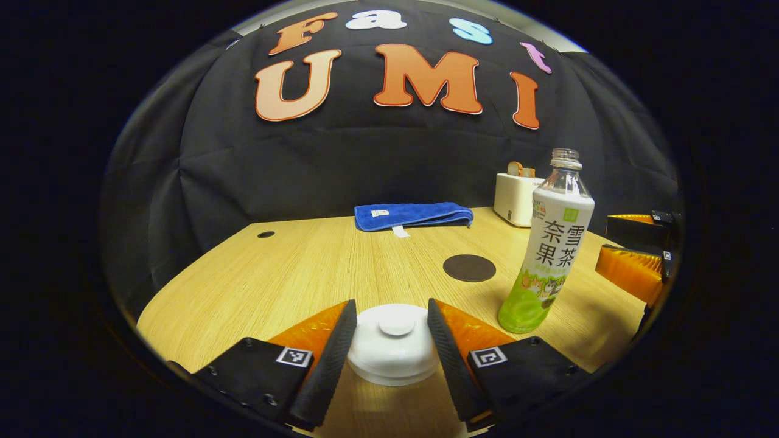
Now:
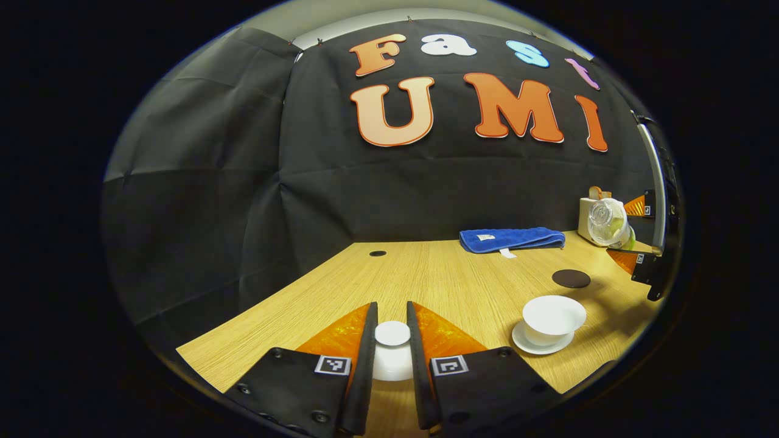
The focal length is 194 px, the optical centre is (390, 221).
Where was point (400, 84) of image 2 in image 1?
[306, 58]
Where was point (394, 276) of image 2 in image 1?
[267, 260]
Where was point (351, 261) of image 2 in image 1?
[238, 244]
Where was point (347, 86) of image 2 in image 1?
[257, 65]
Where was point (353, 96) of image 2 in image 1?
[258, 74]
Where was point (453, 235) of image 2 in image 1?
[350, 212]
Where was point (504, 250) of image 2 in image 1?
[397, 228]
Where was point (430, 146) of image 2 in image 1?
[323, 118]
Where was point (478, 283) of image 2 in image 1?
[348, 269]
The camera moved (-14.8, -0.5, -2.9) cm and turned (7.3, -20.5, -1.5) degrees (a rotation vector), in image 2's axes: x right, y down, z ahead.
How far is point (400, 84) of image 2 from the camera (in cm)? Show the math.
In image 1: (306, 58)
Lens distortion: too large to triangulate
Depth ~ 55.1 cm
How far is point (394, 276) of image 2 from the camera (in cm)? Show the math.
In image 1: (267, 260)
Lens distortion: too large to triangulate
Depth ~ 46.1 cm
